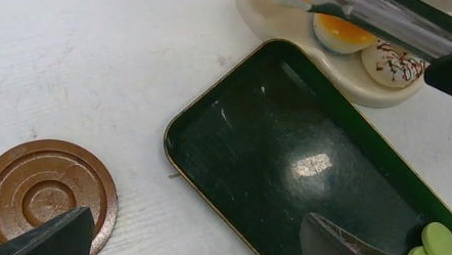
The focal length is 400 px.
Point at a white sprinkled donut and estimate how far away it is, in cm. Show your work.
Location: (391, 66)
Endpoints: (362, 51), (415, 78)
Span in the image = √((415 - 362)² + (78 - 51)²) = 59 px
Real span ≈ 6.2 cm
Distance = focal length · real span / span in the image = 400 · 6.2 / 59 = 42.0 cm
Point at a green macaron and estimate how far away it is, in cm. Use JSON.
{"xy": [439, 241], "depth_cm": 39.7}
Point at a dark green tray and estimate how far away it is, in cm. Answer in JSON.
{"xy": [275, 149], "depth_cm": 39.1}
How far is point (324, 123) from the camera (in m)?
0.41
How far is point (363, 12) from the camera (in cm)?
27.8
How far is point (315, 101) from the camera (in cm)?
41.6
